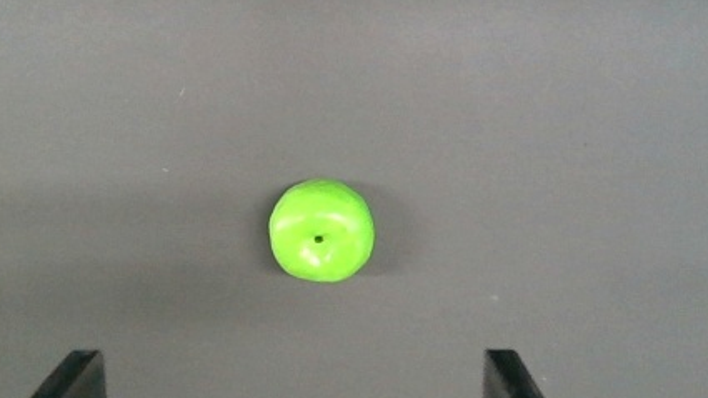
How wide must the gripper open to fit around the apple? A rough figure will do. Reply in plain English.
=> A gripper closing on the apple needs an opening of about 8 cm.
